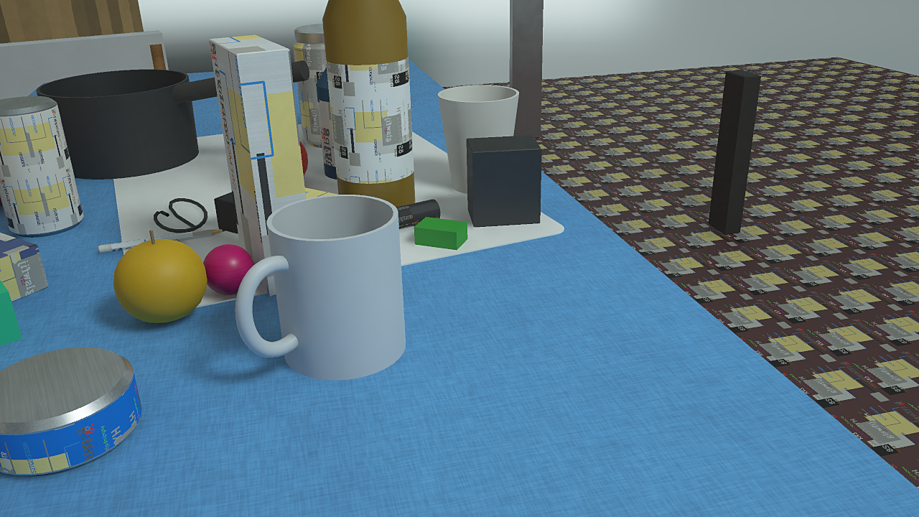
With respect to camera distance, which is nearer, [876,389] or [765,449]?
[765,449]

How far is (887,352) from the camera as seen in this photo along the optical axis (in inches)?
81.34

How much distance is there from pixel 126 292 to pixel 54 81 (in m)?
0.538

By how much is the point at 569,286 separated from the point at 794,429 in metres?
0.216

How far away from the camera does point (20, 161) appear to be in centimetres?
70.1

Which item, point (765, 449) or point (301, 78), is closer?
point (765, 449)

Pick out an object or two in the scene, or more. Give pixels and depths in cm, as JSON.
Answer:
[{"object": "pencil", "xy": [174, 237], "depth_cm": 70.9}, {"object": "can", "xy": [36, 169], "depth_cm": 70.9}]

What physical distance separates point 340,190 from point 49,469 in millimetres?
397

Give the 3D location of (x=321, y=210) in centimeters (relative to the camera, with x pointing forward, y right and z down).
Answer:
(53.1, -9.5, -3.3)

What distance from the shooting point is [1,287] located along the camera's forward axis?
54.6 centimetres

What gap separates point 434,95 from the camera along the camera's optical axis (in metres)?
1.267

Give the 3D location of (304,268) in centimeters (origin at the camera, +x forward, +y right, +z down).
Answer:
(46.6, -9.4, 0.6)

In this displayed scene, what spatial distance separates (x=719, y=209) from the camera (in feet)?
9.310

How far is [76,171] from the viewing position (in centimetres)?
89.4

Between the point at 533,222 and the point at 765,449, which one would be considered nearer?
the point at 765,449

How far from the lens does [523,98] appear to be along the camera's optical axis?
13.120 feet

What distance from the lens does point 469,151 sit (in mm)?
724

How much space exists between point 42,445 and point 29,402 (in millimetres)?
28
